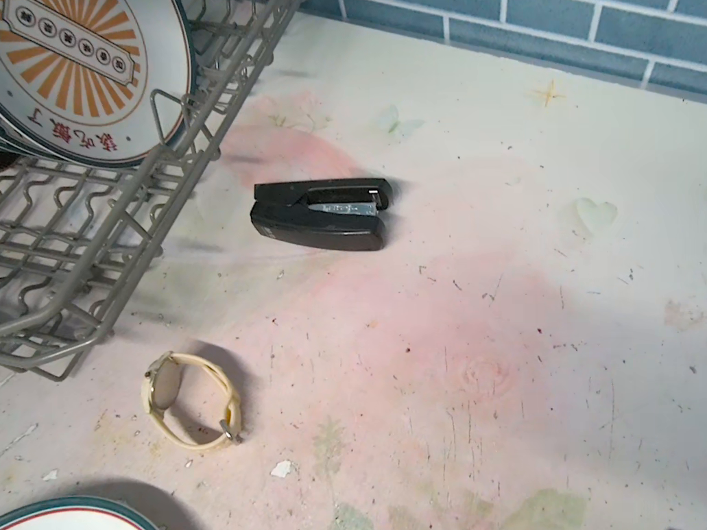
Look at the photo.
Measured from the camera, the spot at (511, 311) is 32.5 centimetres away.
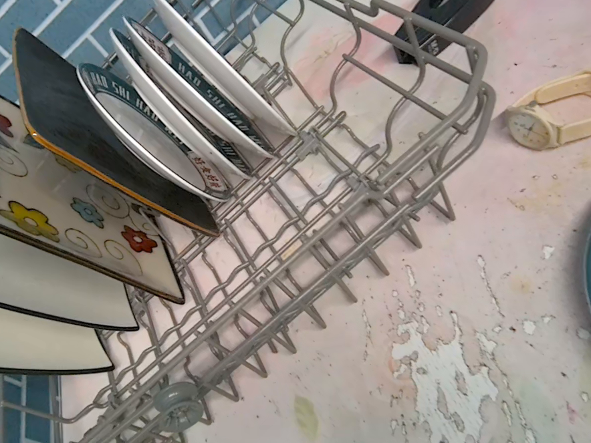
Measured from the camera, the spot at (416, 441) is 28.5 centimetres away.
